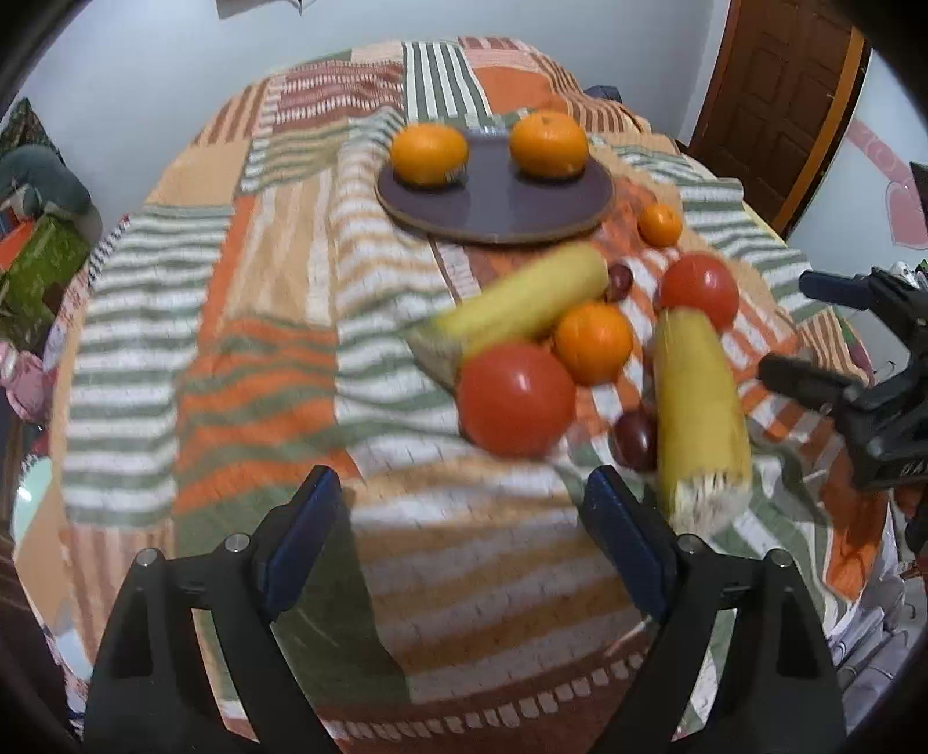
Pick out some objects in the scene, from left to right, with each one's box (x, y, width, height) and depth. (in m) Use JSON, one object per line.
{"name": "striped patchwork cloth", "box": [21, 37, 864, 717], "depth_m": 0.173}
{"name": "dark purple plate", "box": [377, 132, 236, 113], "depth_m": 0.249}
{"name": "yellow corn cob", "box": [407, 242, 201, 145], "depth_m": 0.157}
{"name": "red tomato", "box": [456, 342, 119, 115], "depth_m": 0.121}
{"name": "dark red grape", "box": [606, 263, 28, 40], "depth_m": 0.188}
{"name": "dark red grape", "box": [611, 409, 46, 63], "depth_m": 0.132}
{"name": "yellow corn cob", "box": [653, 309, 99, 227], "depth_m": 0.093}
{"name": "red tomato", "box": [657, 253, 83, 79], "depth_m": 0.155}

